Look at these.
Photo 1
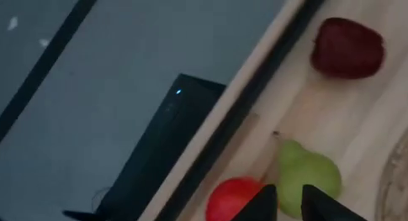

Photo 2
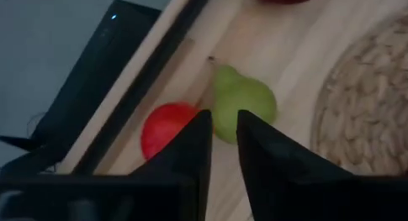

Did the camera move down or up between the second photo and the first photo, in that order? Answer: up
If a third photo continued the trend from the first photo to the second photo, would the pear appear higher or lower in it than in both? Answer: higher
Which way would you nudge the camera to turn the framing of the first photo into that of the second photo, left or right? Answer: right
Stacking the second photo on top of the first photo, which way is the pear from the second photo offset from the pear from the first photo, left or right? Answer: left
